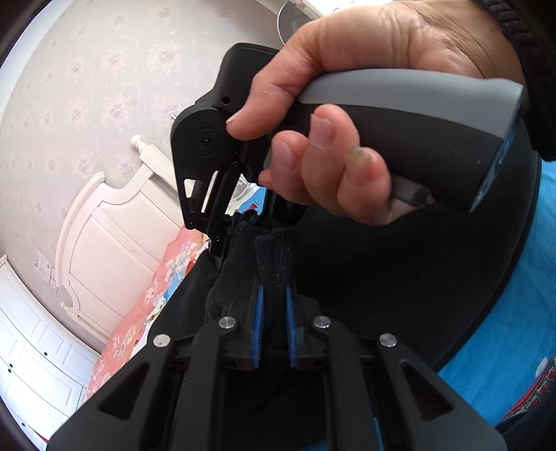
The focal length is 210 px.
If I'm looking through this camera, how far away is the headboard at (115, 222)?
I'd say 87.4 cm.
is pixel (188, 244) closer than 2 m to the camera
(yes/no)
Yes
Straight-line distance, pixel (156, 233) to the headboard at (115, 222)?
That's roughly 25.1 cm.
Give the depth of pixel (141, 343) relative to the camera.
Around 47.0 cm.
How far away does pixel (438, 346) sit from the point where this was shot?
Maybe 7.2 cm.
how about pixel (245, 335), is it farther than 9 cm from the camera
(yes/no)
No
